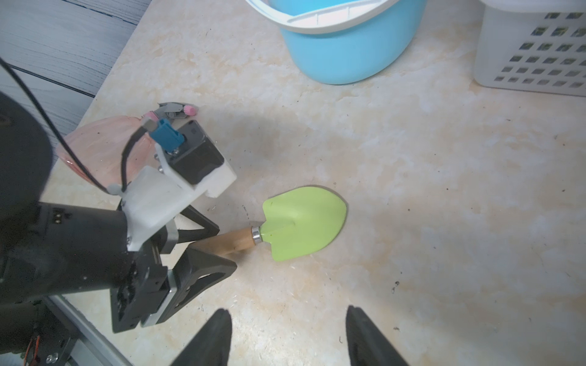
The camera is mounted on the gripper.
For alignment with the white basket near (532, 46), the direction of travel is right.
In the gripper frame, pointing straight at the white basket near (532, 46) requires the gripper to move up.
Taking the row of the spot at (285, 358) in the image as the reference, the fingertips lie above it.
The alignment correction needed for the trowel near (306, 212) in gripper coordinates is 1.8 cm to the right and 3.5 cm down.
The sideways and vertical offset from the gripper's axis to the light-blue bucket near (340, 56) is 5.3 cm to the right and 11.3 cm up.
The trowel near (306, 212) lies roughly 14.5 cm from the fingertips.
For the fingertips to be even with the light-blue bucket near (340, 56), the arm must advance 19.5 cm.
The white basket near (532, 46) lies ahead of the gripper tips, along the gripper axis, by 12.7 cm.
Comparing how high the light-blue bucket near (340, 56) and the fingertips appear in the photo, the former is higher.
